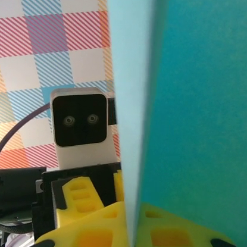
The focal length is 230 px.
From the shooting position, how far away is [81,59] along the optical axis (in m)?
0.602

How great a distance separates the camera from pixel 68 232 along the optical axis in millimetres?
68

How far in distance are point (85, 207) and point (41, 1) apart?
54.3cm

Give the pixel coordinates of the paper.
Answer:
(226,100)

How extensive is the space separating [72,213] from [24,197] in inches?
5.23

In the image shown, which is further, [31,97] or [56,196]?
[31,97]

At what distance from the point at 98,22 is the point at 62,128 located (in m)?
0.466

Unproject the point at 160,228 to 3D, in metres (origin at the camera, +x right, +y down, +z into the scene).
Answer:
(0.011, 0.032, 0.070)

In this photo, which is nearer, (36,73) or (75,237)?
(75,237)

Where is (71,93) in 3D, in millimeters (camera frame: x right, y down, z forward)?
(-39, -23, 176)

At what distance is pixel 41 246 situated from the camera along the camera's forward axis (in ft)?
0.199

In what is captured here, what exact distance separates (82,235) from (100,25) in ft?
1.901

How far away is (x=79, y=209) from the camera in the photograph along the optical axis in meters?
0.130

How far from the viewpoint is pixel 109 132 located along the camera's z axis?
0.195m

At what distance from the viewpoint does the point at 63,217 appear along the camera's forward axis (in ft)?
0.403

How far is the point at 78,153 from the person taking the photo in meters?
0.193

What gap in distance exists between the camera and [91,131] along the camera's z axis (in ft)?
0.622

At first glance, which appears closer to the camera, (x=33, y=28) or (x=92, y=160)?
(x=92, y=160)
